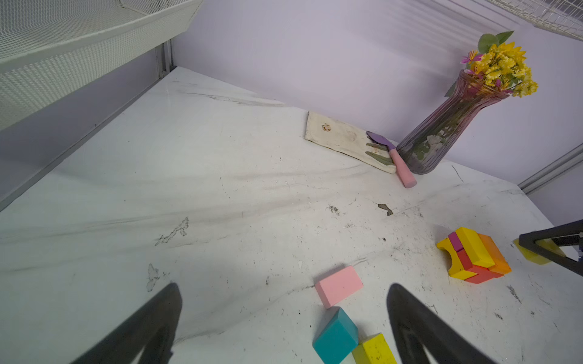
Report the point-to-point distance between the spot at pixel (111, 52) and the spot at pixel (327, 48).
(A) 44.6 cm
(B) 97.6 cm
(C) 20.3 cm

(A)

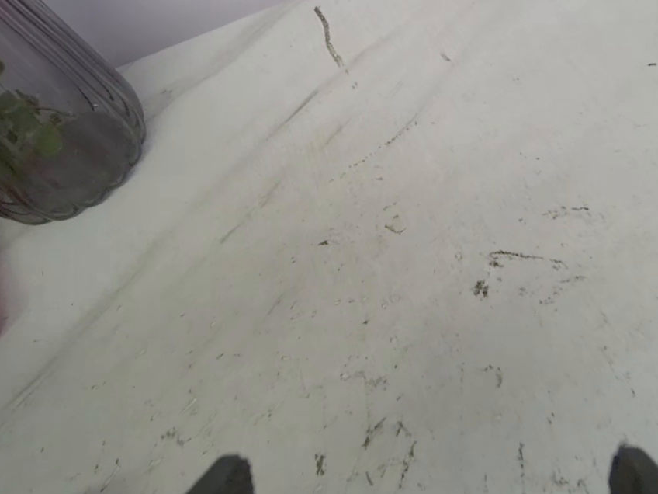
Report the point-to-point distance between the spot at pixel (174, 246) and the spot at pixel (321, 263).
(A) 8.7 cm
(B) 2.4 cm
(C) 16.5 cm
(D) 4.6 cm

(A)

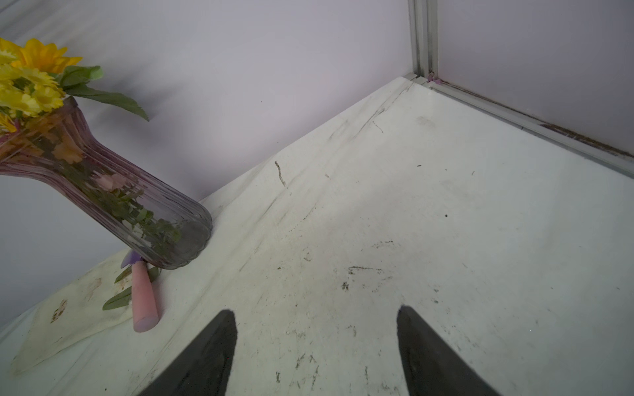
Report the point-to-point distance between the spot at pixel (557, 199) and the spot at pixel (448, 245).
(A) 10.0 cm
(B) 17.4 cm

(A)

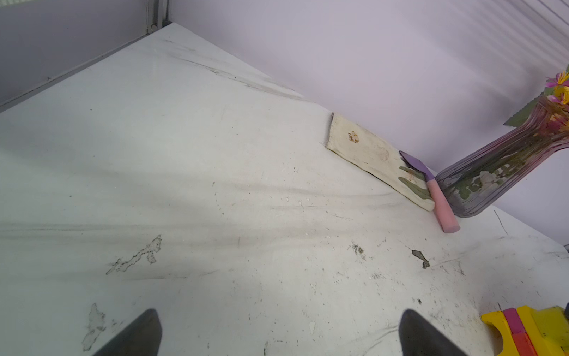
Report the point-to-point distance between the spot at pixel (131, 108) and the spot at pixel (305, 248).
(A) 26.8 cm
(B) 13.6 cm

(A)

